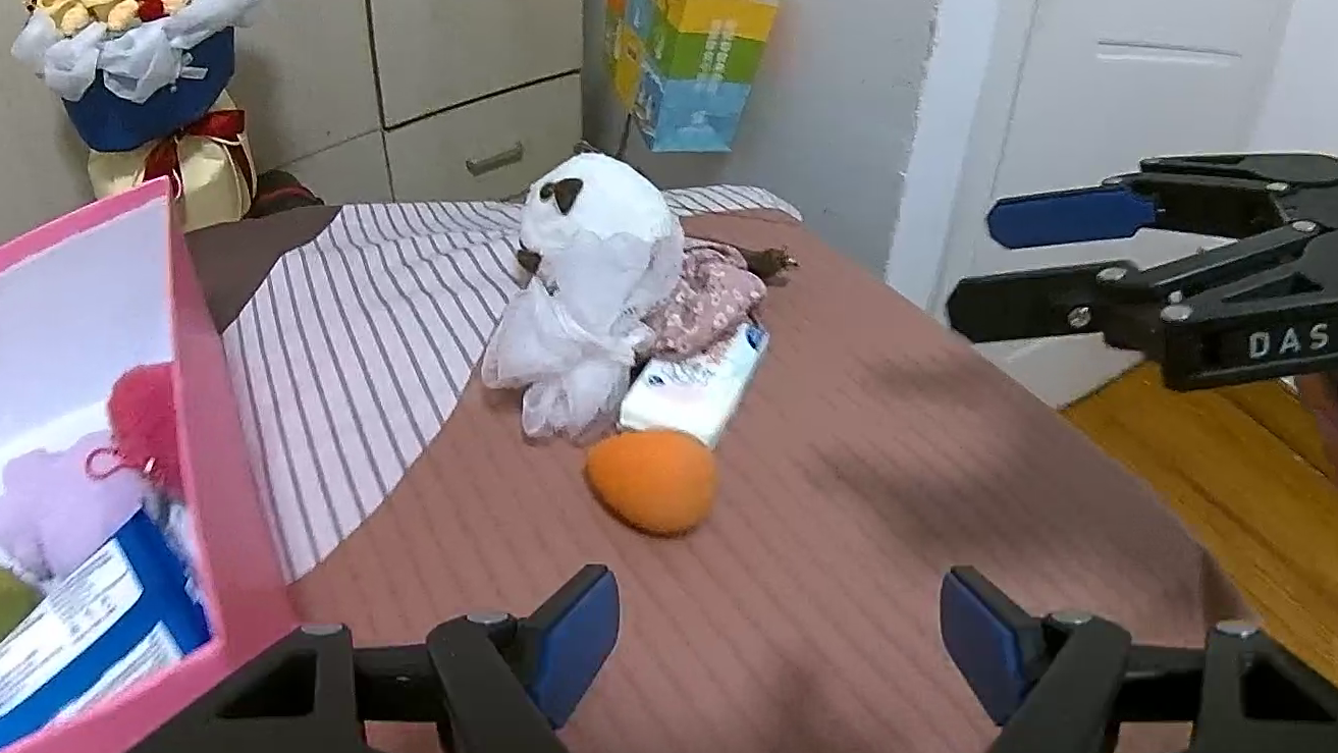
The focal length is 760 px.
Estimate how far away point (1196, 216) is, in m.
0.221
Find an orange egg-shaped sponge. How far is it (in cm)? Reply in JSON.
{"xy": [652, 479], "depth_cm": 27.3}
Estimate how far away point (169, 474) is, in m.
0.233
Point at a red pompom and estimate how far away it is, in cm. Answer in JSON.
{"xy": [143, 396], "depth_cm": 22.7}
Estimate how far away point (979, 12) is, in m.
0.640
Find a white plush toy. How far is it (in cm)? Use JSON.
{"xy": [596, 263], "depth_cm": 30.0}
